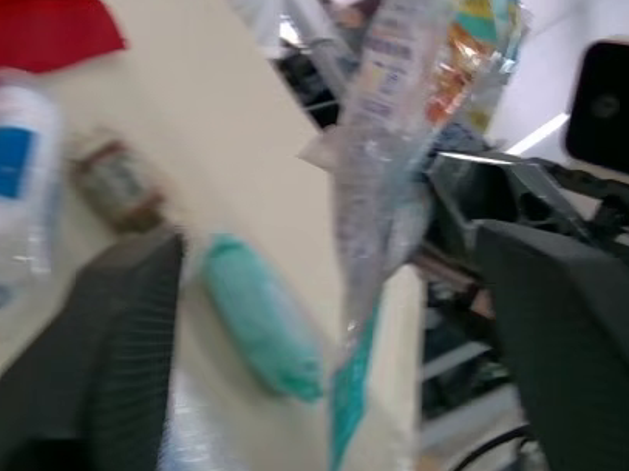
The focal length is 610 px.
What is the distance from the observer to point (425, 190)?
152 mm

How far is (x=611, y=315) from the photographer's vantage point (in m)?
0.07

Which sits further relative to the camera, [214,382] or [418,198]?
[214,382]

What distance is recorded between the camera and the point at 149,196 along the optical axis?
0.939 ft

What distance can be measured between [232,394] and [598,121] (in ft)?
0.64

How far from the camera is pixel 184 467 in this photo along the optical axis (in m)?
0.22

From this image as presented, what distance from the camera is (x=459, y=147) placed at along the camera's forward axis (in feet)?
0.51

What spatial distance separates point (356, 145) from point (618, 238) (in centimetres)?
7.6

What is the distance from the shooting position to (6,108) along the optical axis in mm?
217

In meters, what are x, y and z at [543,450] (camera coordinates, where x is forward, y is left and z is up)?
(0.085, -0.030, -0.028)

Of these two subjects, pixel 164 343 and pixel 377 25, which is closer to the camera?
pixel 164 343

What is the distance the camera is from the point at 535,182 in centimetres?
16.6

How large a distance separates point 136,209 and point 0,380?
0.732 ft

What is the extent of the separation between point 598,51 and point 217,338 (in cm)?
20.8

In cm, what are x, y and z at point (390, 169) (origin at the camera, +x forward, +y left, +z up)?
(13.5, -1.7, 1.5)

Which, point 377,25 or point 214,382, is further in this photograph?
point 214,382

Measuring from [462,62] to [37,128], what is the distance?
0.16 m

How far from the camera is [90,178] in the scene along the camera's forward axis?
0.27 metres

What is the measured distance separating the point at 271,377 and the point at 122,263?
241mm

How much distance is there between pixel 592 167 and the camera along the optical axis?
0.19 meters

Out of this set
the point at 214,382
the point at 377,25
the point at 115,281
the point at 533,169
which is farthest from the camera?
the point at 214,382

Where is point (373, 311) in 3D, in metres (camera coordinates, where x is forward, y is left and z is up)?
(0.142, -0.013, -0.017)

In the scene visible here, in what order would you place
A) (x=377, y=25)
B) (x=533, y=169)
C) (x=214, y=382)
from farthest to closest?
(x=214, y=382)
(x=533, y=169)
(x=377, y=25)
